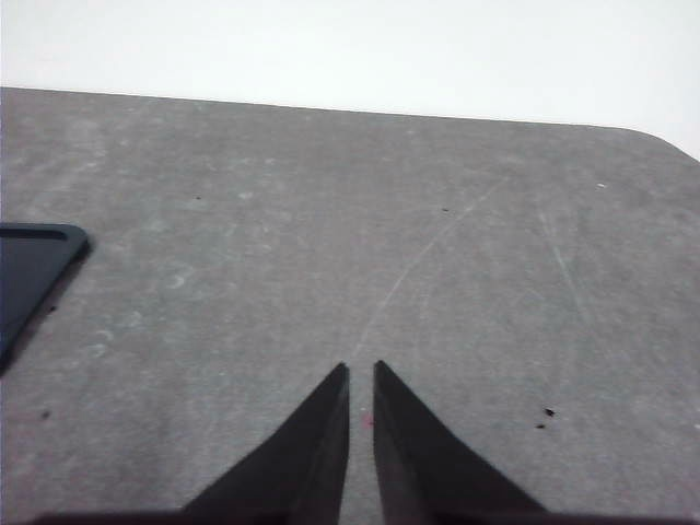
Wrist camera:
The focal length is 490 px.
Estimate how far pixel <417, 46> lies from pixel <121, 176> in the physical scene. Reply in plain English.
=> The Euclidean distance from pixel <121, 176> to pixel <417, 46> measures 39.7 centimeters.
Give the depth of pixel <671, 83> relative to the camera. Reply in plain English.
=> Pixel <671, 83> lies at roughly 67.9 centimeters from the camera.
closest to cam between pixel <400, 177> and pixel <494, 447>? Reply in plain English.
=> Comparing pixel <400, 177> with pixel <494, 447>, the nearer to the camera is pixel <494, 447>.
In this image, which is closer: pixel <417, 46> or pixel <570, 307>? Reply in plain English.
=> Weighing pixel <417, 46> against pixel <570, 307> for camera distance, the nearer is pixel <570, 307>.
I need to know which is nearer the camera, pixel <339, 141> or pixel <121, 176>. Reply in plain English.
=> For pixel <339, 141> versus pixel <121, 176>, closer to the camera is pixel <121, 176>.
